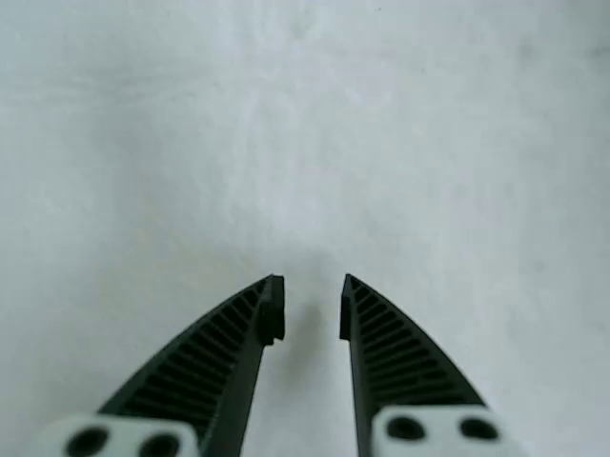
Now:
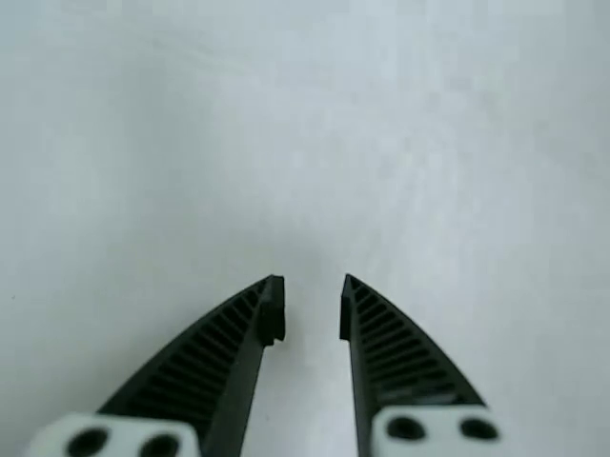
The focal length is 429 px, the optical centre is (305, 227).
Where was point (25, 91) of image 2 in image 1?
out of view
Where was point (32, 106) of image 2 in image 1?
out of view
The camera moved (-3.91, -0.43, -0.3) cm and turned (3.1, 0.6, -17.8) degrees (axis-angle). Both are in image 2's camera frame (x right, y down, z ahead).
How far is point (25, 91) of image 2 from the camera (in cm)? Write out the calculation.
In image 1: out of view, so can't triangulate
Depth by eye ≈ 20.9 cm
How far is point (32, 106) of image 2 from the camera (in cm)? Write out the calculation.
In image 1: out of view, so can't triangulate
Depth by eye ≈ 20.7 cm
